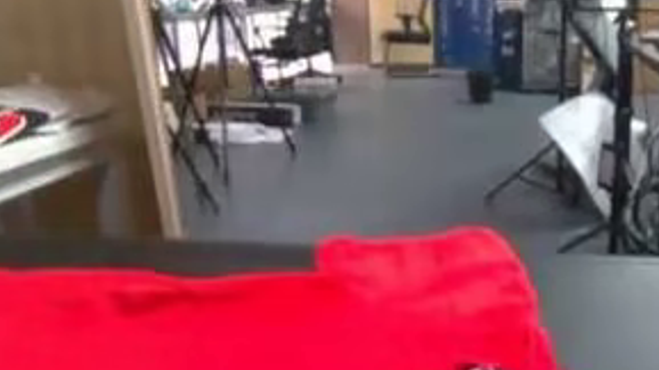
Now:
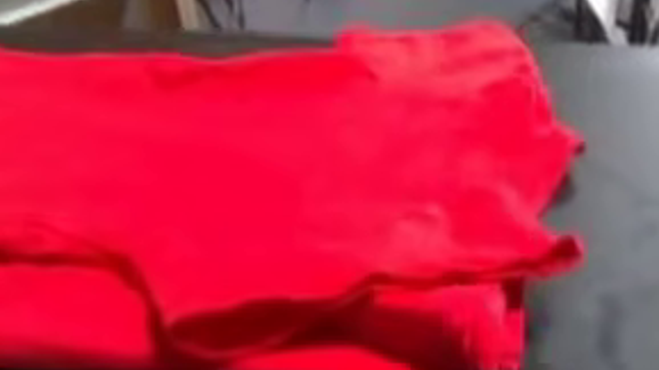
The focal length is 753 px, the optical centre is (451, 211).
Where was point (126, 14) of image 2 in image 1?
[102, 196]
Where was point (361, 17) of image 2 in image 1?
[345, 173]
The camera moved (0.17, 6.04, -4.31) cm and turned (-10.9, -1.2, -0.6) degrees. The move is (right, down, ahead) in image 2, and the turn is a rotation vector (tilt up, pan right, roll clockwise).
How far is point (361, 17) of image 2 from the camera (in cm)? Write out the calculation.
Same point in image 1: (345, 173)
Lens distortion: small
With the camera's turn undone = (345, 173) rotated by (10.9, 1.2, 0.6) degrees = (359, 25)
Parallax in y = 25 - 17 = 8 px, too small to triangulate
Estimated depth ≈ 391.9 cm
